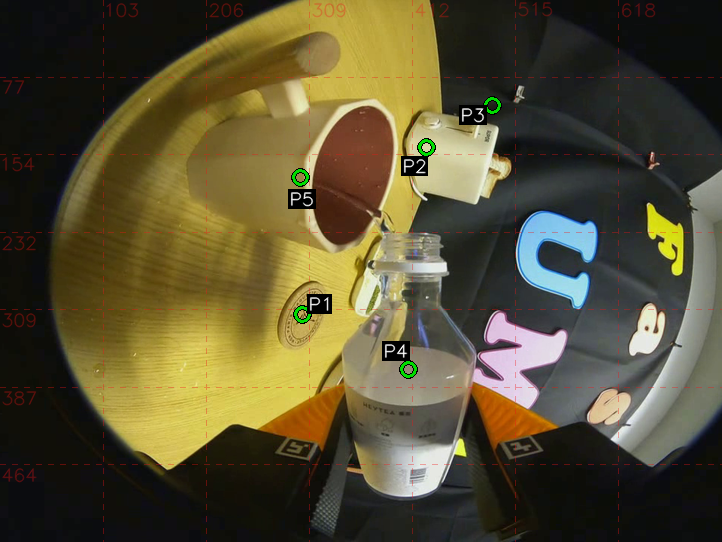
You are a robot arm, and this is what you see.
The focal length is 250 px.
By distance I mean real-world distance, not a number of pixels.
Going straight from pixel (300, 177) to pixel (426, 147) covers 402 millimetres.
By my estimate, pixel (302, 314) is 270 millimetres from the camera.
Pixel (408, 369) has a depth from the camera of 89 millimetres.
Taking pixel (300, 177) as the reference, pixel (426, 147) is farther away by 313 millimetres.
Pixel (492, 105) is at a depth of 690 millimetres.
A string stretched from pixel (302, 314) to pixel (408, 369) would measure 199 millimetres.
